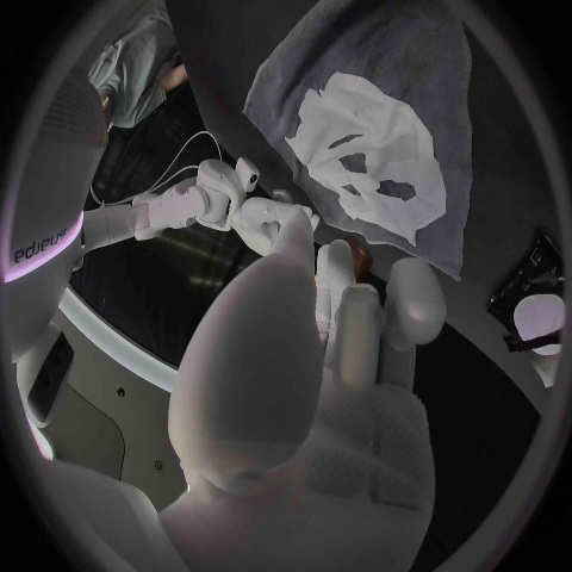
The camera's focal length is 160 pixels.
Distance (pixel (x=428, y=243), pixel (x=347, y=114)) (centimeters) ... 15.8
d_depth(pixel (x=367, y=243), pixel (x=383, y=182)) (centimeters) ... 18.9
depth of pixel (x=428, y=243) (centimeters) ... 15.8
farther item, pixel (x=314, y=135) vs pixel (x=395, y=140) ... pixel (x=314, y=135)
pixel (x=228, y=135) camera range (centimeters) ... 38.7
point-to-point distance pixel (x=314, y=135)–pixel (x=228, y=135) (centimeters) ... 37.7
Distance (pixel (x=395, y=140), pixel (x=367, y=243)) (centimeters) ... 26.2
pixel (x=347, y=114) depth from viewpoint (centimeters) ... 11.4
